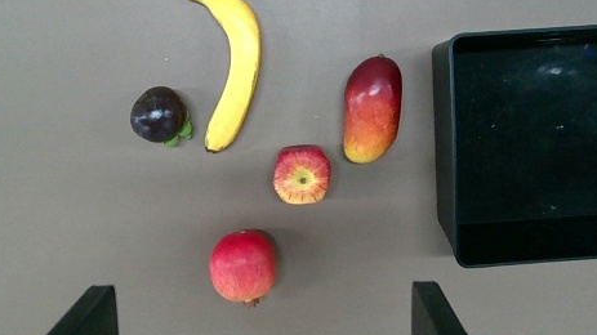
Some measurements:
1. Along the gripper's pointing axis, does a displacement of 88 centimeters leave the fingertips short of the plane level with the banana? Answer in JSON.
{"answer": false}
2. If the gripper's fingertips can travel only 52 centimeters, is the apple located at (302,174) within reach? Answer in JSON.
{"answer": true}
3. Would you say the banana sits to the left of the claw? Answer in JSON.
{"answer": true}
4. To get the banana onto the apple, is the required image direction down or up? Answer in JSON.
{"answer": "down"}
